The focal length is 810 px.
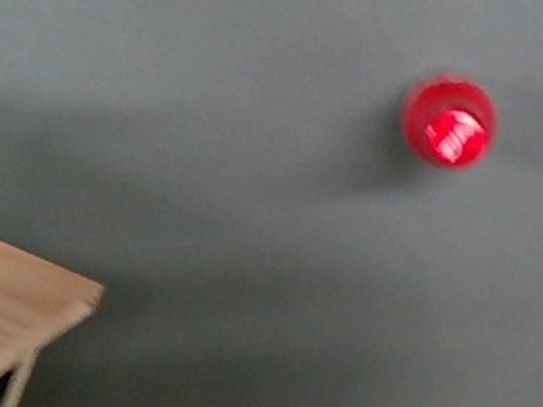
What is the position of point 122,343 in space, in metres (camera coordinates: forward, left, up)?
(0.621, 0.108, -0.104)

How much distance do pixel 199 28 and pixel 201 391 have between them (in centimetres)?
26.7

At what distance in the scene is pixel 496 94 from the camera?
1.785ft

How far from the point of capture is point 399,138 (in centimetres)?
56.0

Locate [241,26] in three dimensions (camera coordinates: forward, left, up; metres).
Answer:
(0.560, 0.019, 0.122)

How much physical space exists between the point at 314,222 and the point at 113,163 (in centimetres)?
14.7

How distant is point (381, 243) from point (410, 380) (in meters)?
0.109

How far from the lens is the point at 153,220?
598 millimetres

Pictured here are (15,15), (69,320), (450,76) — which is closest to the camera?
(69,320)

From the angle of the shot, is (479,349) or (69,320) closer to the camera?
(69,320)

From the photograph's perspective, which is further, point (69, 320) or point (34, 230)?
point (34, 230)

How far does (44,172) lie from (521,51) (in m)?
0.346

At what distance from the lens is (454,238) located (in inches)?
22.40

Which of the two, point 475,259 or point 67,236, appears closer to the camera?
point 475,259

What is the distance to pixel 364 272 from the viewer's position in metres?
0.583

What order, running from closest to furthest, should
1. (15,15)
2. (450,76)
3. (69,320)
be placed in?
(69,320), (450,76), (15,15)

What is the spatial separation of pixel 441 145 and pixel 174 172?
0.844 feet

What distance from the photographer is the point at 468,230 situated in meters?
0.566

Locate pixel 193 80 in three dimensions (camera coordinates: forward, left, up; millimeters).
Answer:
(573, 52, 85)

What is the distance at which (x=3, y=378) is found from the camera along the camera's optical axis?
368 mm

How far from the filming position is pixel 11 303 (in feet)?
1.245

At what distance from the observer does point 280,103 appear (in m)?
0.567

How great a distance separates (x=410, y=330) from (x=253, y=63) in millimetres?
223
